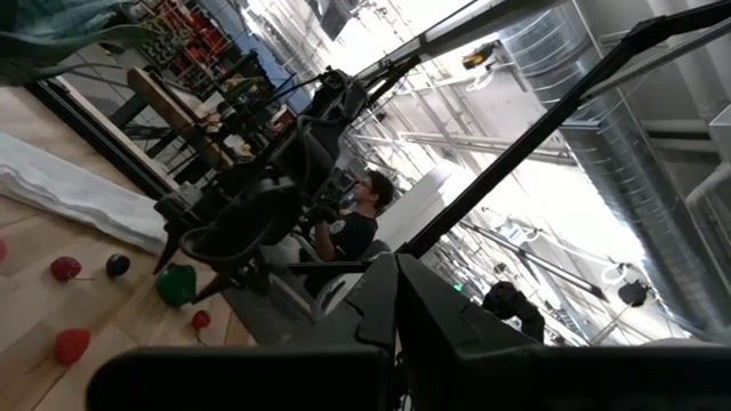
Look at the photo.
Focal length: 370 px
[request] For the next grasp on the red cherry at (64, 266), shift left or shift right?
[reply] left
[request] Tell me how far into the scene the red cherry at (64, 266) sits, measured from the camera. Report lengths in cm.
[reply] 37.0 cm
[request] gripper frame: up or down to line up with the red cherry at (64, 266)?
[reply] down
